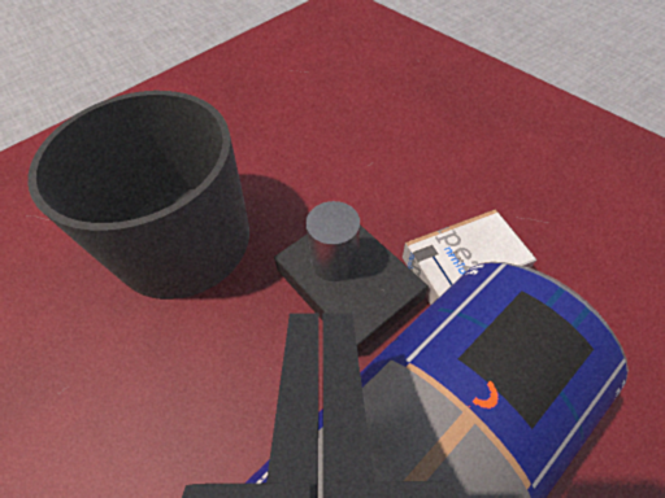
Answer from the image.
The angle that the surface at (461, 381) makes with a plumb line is 81°.
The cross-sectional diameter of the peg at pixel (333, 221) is 2.3 centimetres.
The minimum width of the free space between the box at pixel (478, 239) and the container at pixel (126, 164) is 8.2 centimetres.
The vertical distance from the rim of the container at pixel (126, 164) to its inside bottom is 6.2 centimetres.
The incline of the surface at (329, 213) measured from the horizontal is 0°.
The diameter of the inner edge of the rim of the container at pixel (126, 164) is 7.6 centimetres.
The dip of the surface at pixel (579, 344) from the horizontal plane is 21°.
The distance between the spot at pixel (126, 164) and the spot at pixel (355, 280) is 13.5 centimetres.
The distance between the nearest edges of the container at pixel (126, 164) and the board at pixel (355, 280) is 2.0 centimetres.
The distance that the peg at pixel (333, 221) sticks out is 3.2 centimetres.
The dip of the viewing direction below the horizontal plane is 56°.
